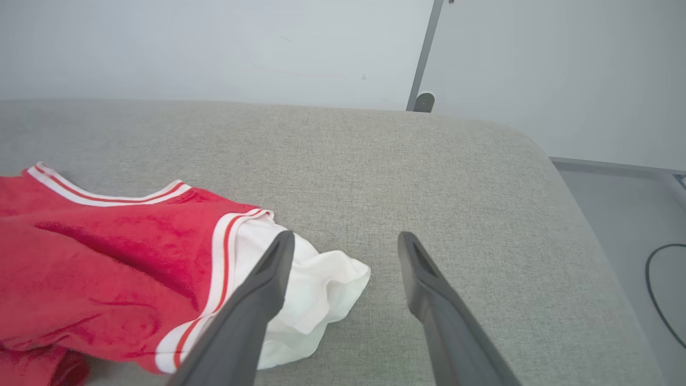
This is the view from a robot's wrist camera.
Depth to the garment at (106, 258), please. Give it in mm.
175
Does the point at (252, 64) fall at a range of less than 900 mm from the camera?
yes
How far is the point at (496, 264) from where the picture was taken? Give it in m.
0.242
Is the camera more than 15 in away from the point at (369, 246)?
no
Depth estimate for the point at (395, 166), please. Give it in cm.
30.8
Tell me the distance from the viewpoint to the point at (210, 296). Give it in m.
0.201
